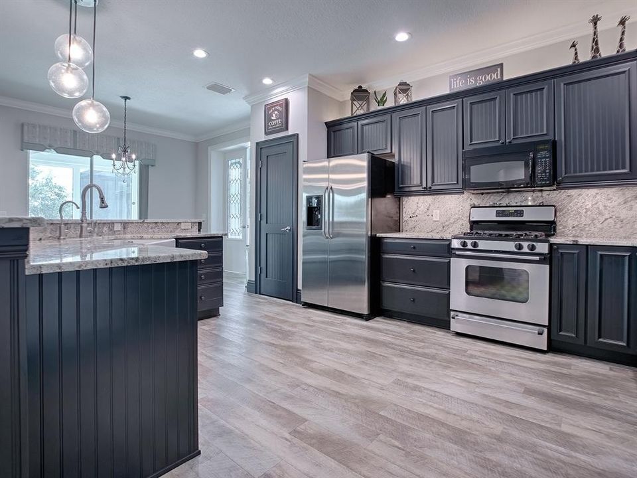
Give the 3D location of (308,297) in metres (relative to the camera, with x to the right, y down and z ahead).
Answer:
(-0.12, 0.71, 4.21)

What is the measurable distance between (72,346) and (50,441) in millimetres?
303

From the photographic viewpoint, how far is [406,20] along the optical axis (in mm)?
3104

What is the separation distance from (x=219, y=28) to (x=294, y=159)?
1.67 meters

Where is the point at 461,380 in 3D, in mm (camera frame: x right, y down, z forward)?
(922, 913, 2240)

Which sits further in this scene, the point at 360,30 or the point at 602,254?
the point at 360,30

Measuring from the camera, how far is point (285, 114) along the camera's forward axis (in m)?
4.58

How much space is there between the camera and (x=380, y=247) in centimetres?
381

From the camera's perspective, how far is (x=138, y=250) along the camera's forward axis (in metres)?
1.55

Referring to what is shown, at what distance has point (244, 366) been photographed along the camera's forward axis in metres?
2.47

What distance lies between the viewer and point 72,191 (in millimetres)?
5812

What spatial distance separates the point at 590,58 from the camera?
2.89m

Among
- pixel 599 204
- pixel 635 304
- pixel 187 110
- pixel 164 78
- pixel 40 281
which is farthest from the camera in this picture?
pixel 187 110

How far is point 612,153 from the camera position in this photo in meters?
2.73

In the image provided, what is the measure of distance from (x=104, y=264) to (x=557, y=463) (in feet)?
6.46

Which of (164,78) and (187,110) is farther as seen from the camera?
(187,110)

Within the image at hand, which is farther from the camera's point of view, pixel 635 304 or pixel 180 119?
pixel 180 119

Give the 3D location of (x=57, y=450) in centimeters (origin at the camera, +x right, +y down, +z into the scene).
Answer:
(-87, 70, 116)

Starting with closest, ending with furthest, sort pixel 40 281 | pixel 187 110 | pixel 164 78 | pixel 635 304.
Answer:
pixel 40 281 < pixel 635 304 < pixel 164 78 < pixel 187 110

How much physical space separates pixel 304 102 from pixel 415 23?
64.8 inches

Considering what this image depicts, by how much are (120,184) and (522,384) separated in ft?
22.3

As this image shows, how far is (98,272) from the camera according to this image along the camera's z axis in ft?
4.07

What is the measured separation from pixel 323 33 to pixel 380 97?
134cm
